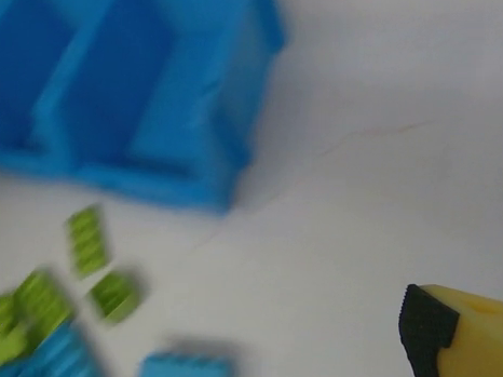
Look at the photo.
Q1. Let's figure out how wide the green brick near (116, 296) is.
A1. 0.037 meters

